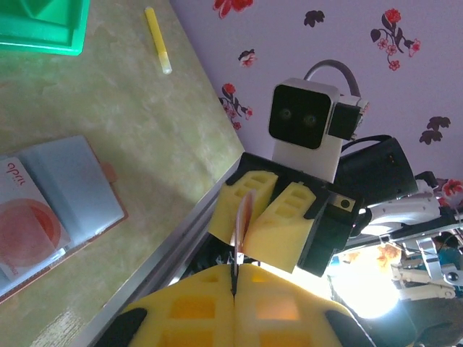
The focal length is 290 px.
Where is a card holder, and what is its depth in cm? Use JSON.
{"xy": [79, 181], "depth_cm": 27.2}
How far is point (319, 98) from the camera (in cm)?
18.9
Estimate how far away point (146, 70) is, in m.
0.463
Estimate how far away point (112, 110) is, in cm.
36.5
